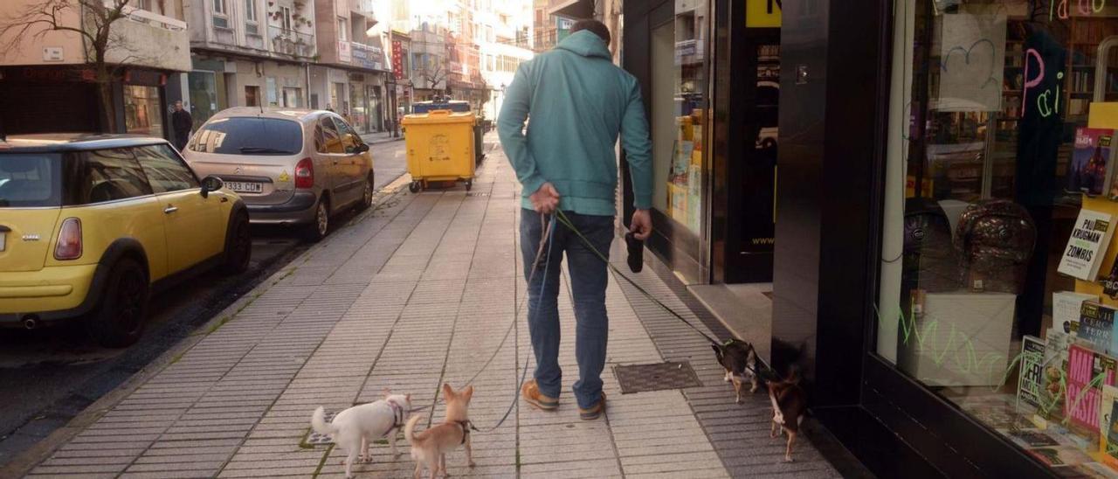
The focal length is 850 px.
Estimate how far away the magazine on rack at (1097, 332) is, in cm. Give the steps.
Edges: (1098, 302), (1098, 351)
Actual span ≈ 16.0 cm
Span in the image = 351 - 302 = 49 px
Distance from the camera = focal length * actual span / span in the image = 850 * 16.0 / 49 = 277.6 cm
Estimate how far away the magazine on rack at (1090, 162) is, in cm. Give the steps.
Edges: (1092, 127), (1092, 196)
Actual span ≈ 23.4 cm
Span in the image = 196 - 127 = 69 px
Distance from the camera = focal length * actual span / span in the image = 850 * 23.4 / 69 = 288.3 cm
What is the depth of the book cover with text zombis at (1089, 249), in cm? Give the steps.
Edges: (1100, 211), (1074, 278)
Actual span ≈ 24.6 cm
Span in the image = sqrt((1100 - 1074)^2 + (278 - 211)^2) = 72 px
Distance from the camera = focal length * actual span / span in the image = 850 * 24.6 / 72 = 290.4 cm
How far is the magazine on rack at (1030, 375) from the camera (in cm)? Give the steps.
Edges: (1033, 335), (1028, 404)
Actual span ≈ 25.6 cm
Span in the image = sqrt((1033 - 1028)^2 + (404 - 335)^2) = 69 px
Distance from the camera = focal length * actual span / span in the image = 850 * 25.6 / 69 = 315.4 cm
